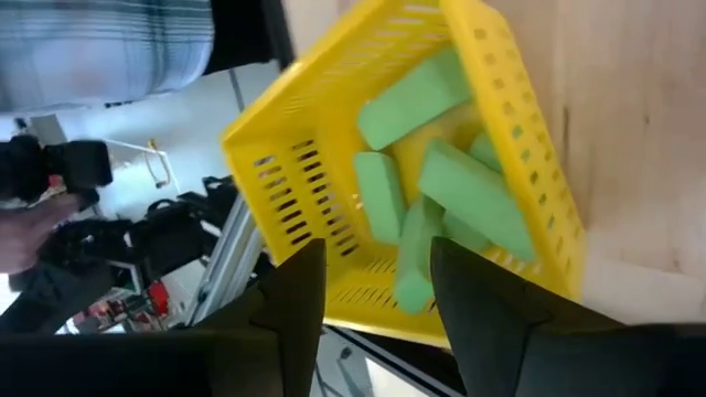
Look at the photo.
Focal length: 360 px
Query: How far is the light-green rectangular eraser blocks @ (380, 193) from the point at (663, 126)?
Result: 11.4 centimetres.
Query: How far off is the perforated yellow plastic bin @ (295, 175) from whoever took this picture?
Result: 21.1 centimetres.
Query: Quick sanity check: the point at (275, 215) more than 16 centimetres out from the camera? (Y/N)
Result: Y.
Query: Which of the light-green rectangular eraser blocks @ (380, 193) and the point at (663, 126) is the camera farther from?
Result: The light-green rectangular eraser blocks @ (380, 193).
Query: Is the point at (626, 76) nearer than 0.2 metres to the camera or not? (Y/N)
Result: Y.
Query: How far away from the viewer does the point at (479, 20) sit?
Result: 8.8 centimetres.
